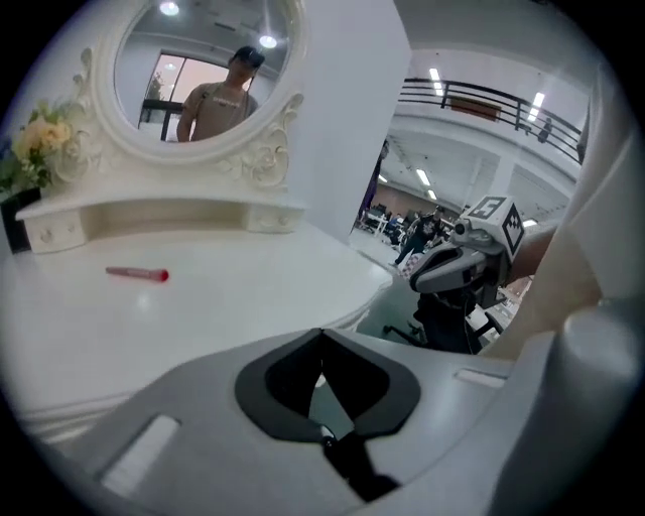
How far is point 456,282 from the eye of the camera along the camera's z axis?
15.6cm

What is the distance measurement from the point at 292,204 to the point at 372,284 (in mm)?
304

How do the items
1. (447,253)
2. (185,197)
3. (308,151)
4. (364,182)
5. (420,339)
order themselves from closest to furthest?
1. (447,253)
2. (185,197)
3. (308,151)
4. (364,182)
5. (420,339)

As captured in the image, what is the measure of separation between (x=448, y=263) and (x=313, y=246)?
1.100ft

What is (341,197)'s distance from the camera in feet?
2.489

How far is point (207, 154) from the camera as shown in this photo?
0.934 ft

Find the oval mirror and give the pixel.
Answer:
[202, 72]

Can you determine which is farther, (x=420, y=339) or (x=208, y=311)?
(x=420, y=339)

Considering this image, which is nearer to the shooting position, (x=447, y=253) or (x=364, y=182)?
(x=447, y=253)

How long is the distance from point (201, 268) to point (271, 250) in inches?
6.17

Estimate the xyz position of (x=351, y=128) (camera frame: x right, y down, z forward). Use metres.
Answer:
(0.127, -0.567, 0.555)

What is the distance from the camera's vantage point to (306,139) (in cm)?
46.0

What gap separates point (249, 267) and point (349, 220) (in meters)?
0.762

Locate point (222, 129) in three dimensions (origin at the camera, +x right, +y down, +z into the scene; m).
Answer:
(-0.264, -0.333, 0.287)

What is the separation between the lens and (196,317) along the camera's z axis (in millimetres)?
148

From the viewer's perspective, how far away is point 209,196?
0.880ft

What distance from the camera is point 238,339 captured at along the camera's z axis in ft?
0.497

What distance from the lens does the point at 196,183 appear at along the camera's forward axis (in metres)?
0.300
